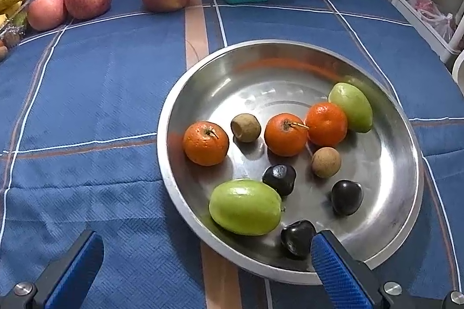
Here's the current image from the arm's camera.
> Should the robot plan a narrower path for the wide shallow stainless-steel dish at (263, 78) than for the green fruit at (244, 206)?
No.
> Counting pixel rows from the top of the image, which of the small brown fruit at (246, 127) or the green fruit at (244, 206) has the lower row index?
The small brown fruit.
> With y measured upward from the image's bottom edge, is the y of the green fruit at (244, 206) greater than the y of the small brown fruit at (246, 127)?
No.
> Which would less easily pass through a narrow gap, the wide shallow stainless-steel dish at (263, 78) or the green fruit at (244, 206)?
The wide shallow stainless-steel dish.
